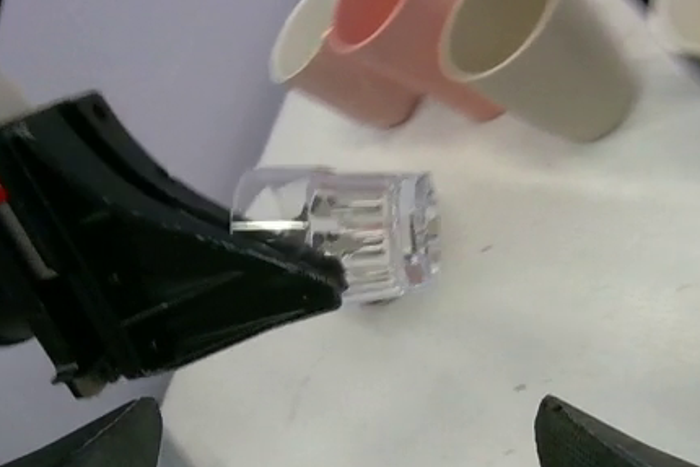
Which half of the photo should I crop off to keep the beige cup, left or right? left
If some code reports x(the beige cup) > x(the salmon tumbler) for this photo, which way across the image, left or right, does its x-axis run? right
